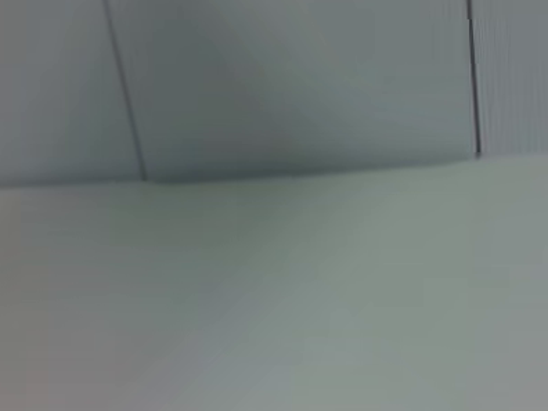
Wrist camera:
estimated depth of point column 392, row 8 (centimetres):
82.4
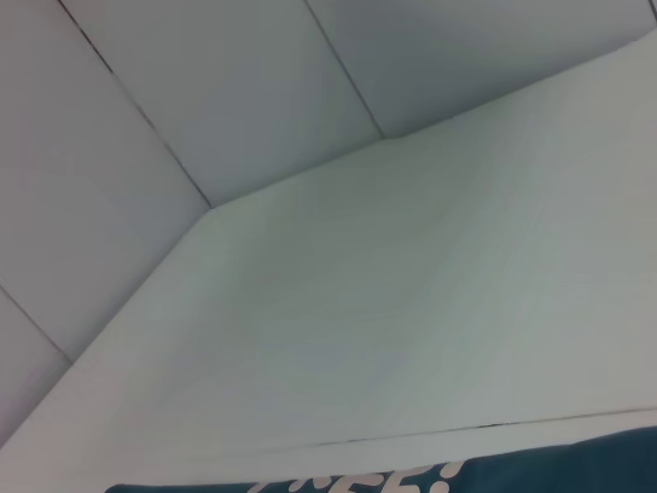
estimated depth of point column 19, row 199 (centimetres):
106.0
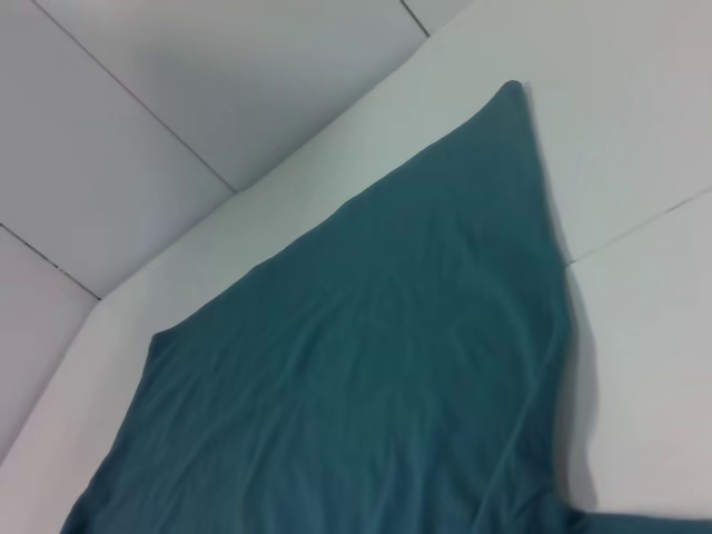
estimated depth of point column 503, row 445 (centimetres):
34.0
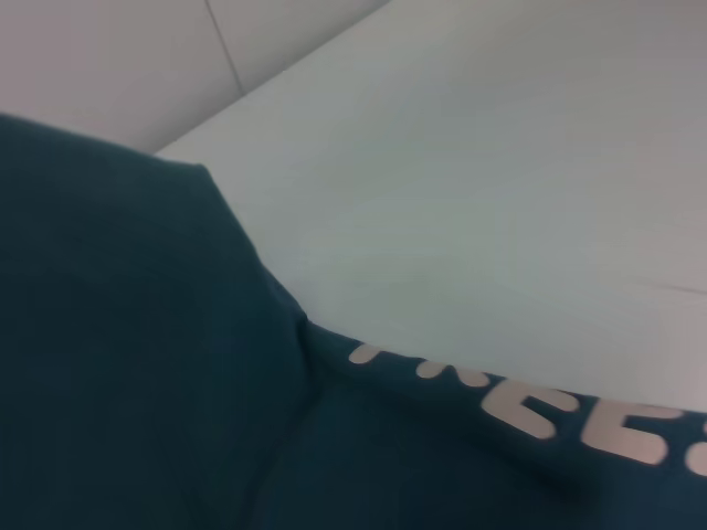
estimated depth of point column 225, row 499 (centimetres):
29.6
